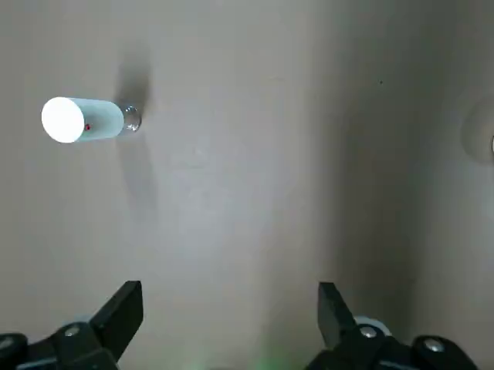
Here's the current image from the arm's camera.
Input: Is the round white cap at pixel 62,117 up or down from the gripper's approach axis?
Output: up
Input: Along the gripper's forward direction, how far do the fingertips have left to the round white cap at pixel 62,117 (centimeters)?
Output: 24.1 centimeters
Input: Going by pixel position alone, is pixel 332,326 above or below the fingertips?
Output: below
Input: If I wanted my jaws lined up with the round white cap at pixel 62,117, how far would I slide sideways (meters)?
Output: 0.236 meters left
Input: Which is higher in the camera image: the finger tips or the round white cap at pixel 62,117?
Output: the round white cap at pixel 62,117
